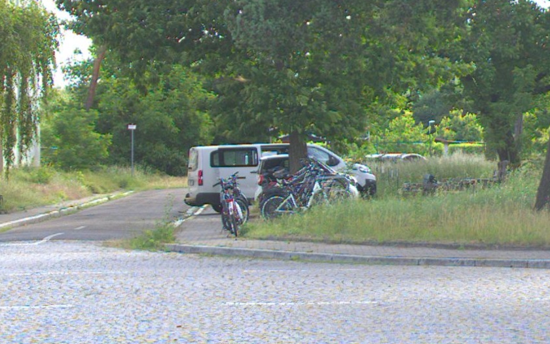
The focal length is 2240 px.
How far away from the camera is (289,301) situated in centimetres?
2251

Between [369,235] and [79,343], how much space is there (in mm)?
17783

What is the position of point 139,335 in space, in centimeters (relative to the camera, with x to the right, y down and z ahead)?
(-111, 133, 1853)

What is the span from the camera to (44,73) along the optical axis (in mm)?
61958

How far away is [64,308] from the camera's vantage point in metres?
21.9

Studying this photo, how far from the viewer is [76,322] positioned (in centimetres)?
2028

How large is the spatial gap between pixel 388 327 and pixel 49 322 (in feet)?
10.3

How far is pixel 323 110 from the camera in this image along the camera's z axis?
170 ft

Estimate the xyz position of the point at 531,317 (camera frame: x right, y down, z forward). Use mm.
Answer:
(2308, 1302, 20086)

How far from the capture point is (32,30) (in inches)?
2442

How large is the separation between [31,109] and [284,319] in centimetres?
4450

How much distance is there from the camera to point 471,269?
27.8 meters

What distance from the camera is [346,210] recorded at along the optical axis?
3900 cm

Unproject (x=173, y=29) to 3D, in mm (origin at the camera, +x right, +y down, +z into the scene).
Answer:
(-2285, -3200, 50853)

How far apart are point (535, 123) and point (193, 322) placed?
53.0m

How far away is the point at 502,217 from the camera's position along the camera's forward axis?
3731 cm
